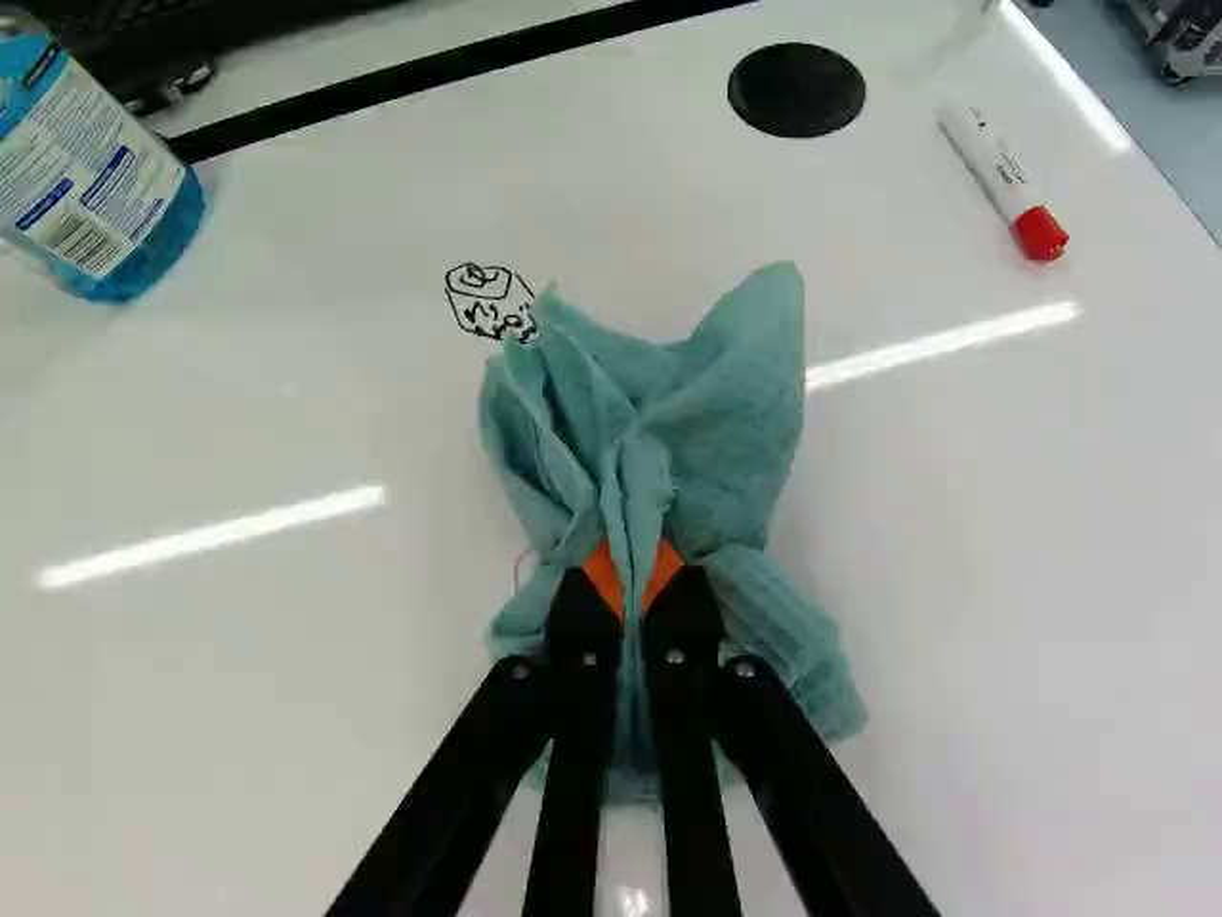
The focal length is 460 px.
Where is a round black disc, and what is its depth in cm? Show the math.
Pixel: (797, 90)
Opposite edges: (728, 90), (865, 90)
Size in the image = 865 - 728 = 137 px
Actual size ≈ 9.0 cm
Depth = focal length * actual size / size in the image = 460 * 9.0 / 137 = 30.2 cm
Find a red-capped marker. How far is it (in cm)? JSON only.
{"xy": [1007, 186], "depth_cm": 25.1}
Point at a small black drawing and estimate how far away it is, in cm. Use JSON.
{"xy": [491, 298], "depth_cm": 26.9}
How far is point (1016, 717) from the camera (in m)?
0.191
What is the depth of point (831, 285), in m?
0.256
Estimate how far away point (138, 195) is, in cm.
25.9
